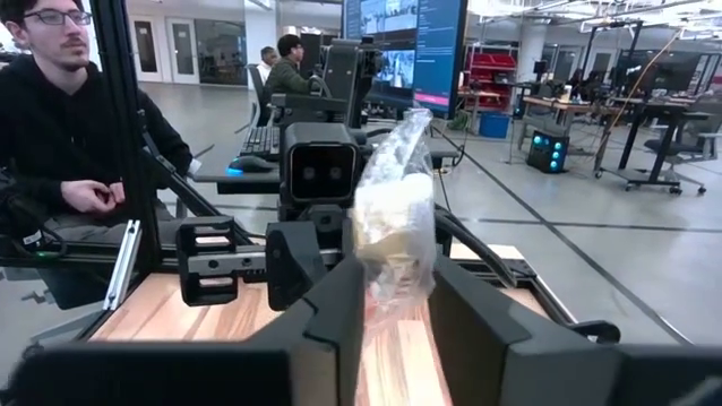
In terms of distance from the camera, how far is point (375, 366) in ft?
1.668

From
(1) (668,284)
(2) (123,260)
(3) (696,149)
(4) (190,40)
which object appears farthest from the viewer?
(4) (190,40)

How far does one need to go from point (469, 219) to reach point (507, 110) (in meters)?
3.428

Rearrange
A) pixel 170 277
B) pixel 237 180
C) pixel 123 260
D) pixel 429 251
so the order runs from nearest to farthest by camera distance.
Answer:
pixel 429 251, pixel 123 260, pixel 170 277, pixel 237 180

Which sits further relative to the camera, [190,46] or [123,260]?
[190,46]

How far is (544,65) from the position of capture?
505.5 centimetres

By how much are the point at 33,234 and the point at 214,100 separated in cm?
481.4

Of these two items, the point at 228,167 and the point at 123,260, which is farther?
the point at 228,167

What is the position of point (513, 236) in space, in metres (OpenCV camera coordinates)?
(1.206, 0.270, 2.905)

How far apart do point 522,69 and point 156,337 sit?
586.2cm

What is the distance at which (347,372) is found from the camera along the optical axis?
0.073 m

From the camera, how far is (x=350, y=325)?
2.93 inches

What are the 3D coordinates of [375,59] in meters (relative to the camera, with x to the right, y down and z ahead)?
(0.020, -0.201, 0.516)

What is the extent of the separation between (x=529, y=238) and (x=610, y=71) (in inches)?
122.95

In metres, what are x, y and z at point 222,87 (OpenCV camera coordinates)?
(-1.959, -1.630, 5.197)

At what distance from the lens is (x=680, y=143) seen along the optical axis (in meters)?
4.021

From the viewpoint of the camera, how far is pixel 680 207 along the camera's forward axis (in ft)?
12.222

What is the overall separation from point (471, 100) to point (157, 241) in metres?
6.171

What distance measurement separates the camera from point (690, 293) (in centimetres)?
228.4

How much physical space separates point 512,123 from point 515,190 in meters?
2.330

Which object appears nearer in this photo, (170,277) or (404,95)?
(170,277)

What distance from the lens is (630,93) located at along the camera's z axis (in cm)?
398.7

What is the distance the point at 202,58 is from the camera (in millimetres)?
4923
